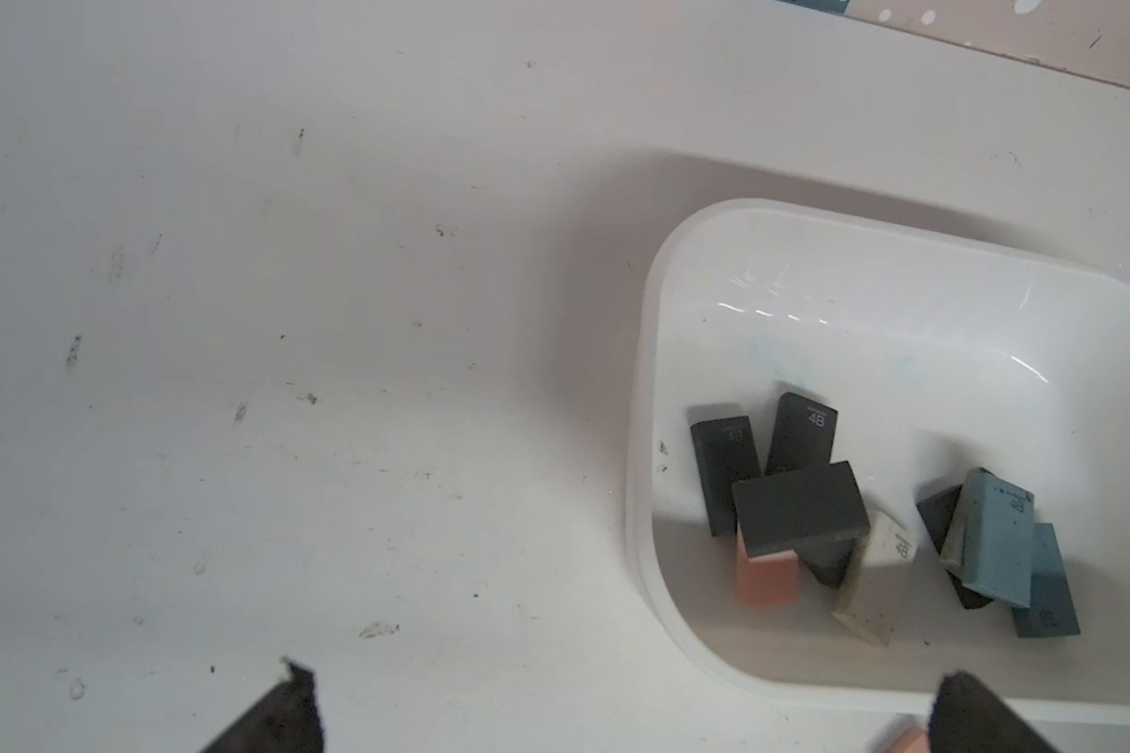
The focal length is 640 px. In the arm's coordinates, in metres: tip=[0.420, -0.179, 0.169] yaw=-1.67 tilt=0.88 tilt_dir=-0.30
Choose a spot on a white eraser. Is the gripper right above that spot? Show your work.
White eraser: at (871, 595)
Spot straight below the gripper: (518, 656)
Error right in the image ≈ 0.138 m
Error up in the image ≈ 0.020 m
Image right, in the arm's axes = (cos(yaw), sin(yaw)) = (cos(-1.67), sin(-1.67)) = (-0.099, -0.995)
Image up, in the arm's axes = (-sin(yaw), cos(yaw)) = (0.995, -0.099)
Move = error right × image right + error up × image up = 0.138 × (-0.099, -0.995) + 0.020 × (0.995, -0.099) = (0.006, -0.139) m
Goal = tip + move = (0.420, -0.179) + (0.006, -0.139) = (0.426, -0.318) m
Distance to move = √(0.006² + (-0.139)²) = 0.139 m
Lined up (within 0.02 m)? 0.139 ≥ 0.02, so no
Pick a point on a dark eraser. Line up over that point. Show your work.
Dark eraser: at (719, 436)
Spot straight below the gripper: (518, 656)
Error right in the image ≈ 0.078 m
Error up in the image ≈ 0.078 m
Image right, in the arm's axes = (cos(yaw), sin(yaw)) = (cos(-1.67), sin(-1.67)) = (-0.099, -0.995)
Image up, in the arm's axes = (-sin(yaw), cos(yaw)) = (0.995, -0.099)
Move = error right × image right + error up × image up = 0.078 × (-0.099, -0.995) + 0.078 × (0.995, -0.099) = (0.070, -0.085) m
Goal = tip + move = (0.420, -0.179) + (0.070, -0.085) = (0.490, -0.264) m
Distance to move = √(0.070² + (-0.085)²) = 0.110 m
Lined up before moving (within 0.02 m)? 0.110 ≥ 0.02, so no
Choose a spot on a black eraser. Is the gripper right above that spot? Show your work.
Black eraser: at (802, 511)
Spot straight below the gripper: (518, 656)
Error right in the image ≈ 0.095 m
Error up in the image ≈ 0.046 m
Image right, in the arm's axes = (cos(yaw), sin(yaw)) = (cos(-1.67), sin(-1.67)) = (-0.099, -0.995)
Image up, in the arm's axes = (-sin(yaw), cos(yaw)) = (0.995, -0.099)
Move = error right × image right + error up × image up = 0.095 × (-0.099, -0.995) + 0.046 × (0.995, -0.099) = (0.036, -0.099) m
Goal = tip + move = (0.420, -0.179) + (0.036, -0.099) = (0.456, -0.278) m
Distance to move = √(0.036² + (-0.099)²) = 0.105 m
Lined up (within 0.02 m)? 0.105 ≥ 0.02, so no
